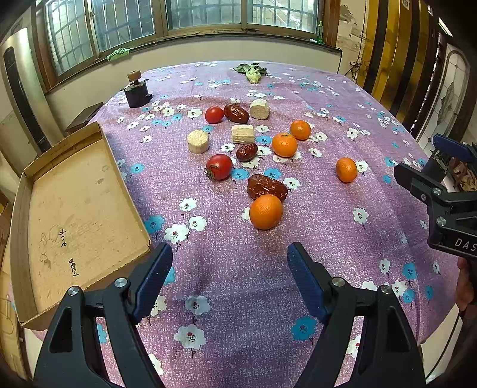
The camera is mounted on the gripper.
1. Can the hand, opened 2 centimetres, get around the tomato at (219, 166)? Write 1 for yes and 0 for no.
0
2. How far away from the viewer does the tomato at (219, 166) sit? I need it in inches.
I'd say 8.0 inches.
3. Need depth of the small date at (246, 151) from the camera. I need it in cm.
Somewhere near 22.7 centimetres.
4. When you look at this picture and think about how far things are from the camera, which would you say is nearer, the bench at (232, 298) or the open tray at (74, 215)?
Closer: the bench
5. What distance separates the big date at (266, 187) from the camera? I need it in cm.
The camera is 18.1 centimetres from the big date at (266, 187).
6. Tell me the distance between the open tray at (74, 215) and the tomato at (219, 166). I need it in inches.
About 8.0 inches apart.
